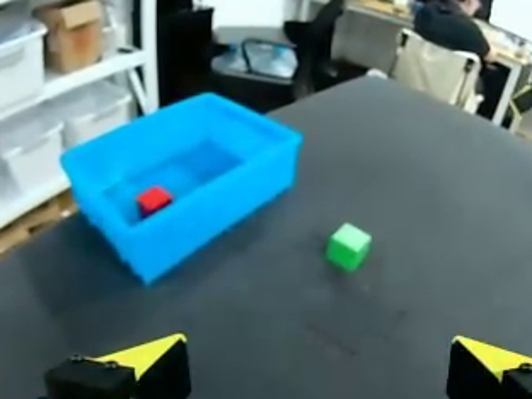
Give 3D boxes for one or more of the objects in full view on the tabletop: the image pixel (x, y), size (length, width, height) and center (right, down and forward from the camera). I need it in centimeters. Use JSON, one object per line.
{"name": "green cube", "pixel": [348, 248], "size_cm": [3.6, 2.8, 2.9], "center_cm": [8.0, 5.0, 34.6]}

